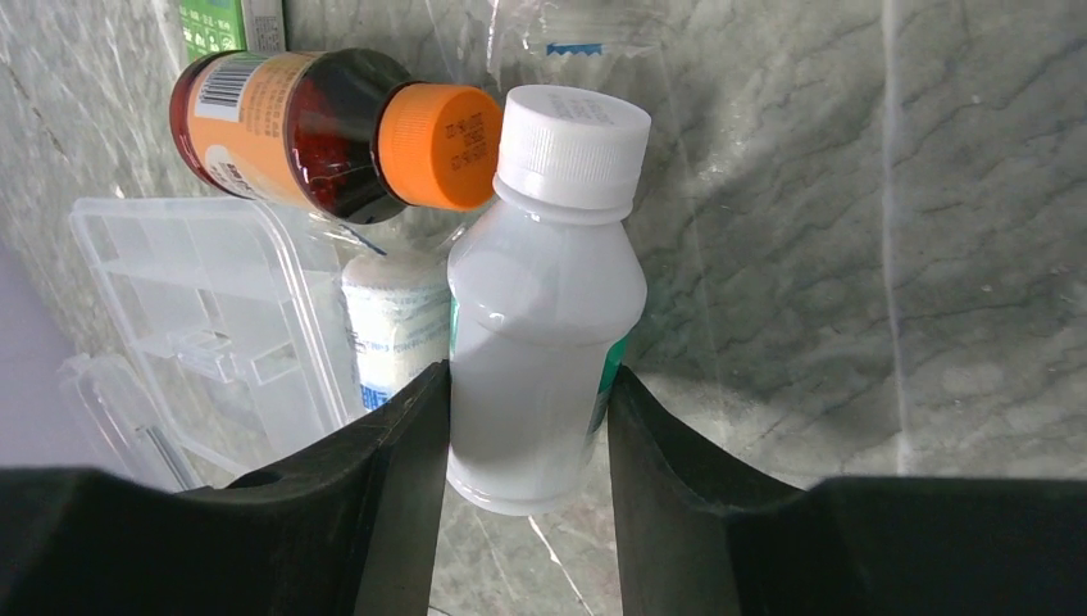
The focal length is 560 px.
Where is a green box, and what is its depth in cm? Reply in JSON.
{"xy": [224, 28], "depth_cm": 17.2}
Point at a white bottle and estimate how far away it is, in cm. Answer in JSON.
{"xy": [545, 270], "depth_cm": 10.9}
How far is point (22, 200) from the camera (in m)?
0.438
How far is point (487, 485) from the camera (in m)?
0.141
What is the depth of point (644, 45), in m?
0.120
